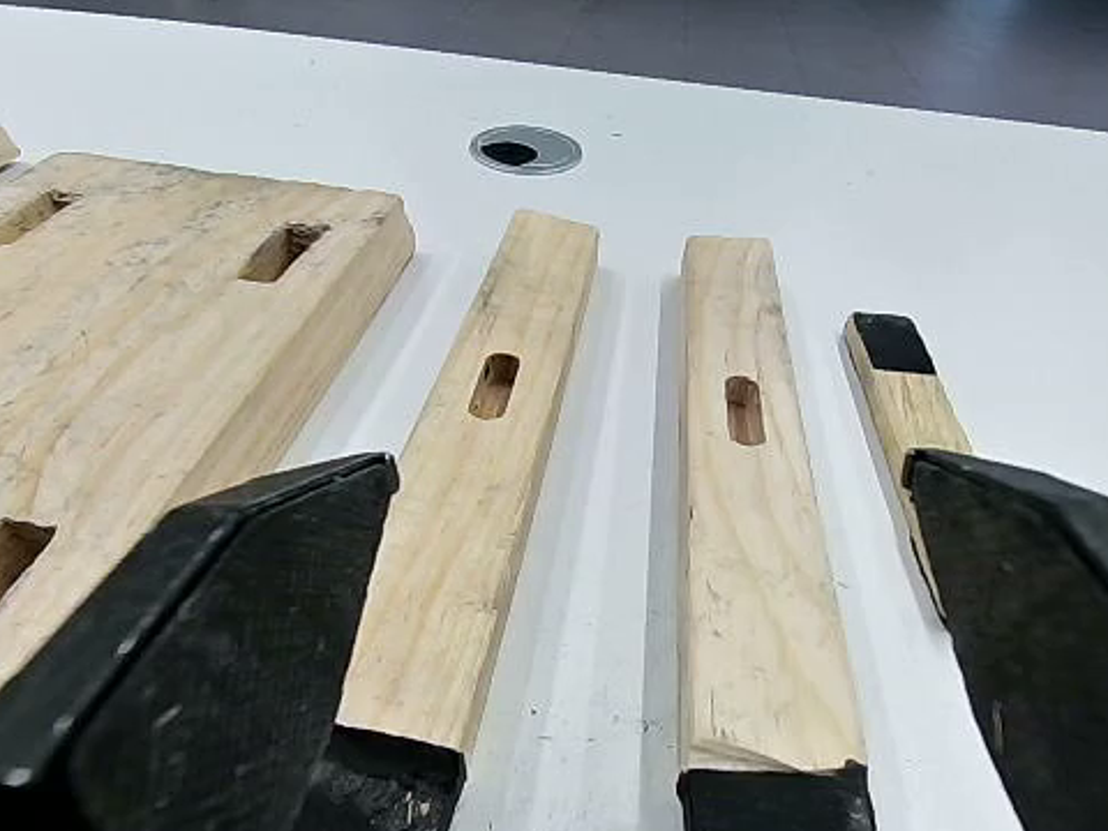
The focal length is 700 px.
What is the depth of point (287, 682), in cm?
7.3
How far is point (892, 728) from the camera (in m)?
0.167
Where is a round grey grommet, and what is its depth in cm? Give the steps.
Position in the image: (515, 148)
Edge pixels: (472, 150), (580, 150)
Size in pixels = 580 - 472 = 108 px
Physical size: about 5.6 cm
Distance = focal length * physical size / size in pixels = 700 * 5.6 / 108 = 36.3 cm
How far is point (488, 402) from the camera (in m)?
0.210
